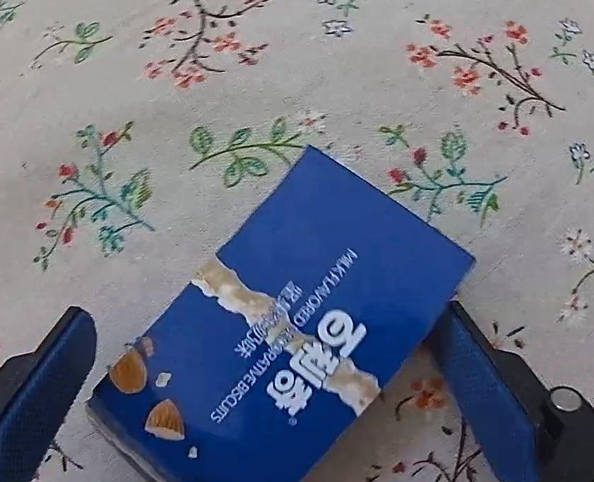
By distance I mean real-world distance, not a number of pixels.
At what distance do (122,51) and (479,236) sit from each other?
0.143 m

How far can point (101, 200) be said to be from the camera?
0.134 meters

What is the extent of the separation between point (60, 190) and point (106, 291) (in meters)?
0.041

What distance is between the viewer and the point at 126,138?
138 mm

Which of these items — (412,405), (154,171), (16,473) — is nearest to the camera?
(16,473)

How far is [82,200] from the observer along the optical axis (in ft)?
0.442

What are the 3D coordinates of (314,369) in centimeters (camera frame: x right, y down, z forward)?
(0.4, 3.0, 10.0)

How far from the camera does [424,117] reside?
0.436 feet

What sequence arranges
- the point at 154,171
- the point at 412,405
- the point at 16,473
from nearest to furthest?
the point at 16,473 → the point at 412,405 → the point at 154,171

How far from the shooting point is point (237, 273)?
10.8 cm

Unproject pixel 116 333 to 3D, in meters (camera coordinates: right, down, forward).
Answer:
(-0.054, 0.029, 0.124)

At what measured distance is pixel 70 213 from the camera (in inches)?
5.28

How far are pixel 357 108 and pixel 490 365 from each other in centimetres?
8.8

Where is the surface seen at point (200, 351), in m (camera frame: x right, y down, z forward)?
(-0.023, 0.028, 0.103)

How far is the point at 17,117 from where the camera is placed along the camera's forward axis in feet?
0.464

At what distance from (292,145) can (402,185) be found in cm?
3.6

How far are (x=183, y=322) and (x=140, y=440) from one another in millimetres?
34

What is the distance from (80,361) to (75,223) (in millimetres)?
53

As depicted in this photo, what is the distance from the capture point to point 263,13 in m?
0.149

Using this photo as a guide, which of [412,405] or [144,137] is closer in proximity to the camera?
[412,405]

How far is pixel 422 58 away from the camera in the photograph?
0.455ft

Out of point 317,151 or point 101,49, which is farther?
point 101,49

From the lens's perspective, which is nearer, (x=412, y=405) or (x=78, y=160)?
(x=412, y=405)
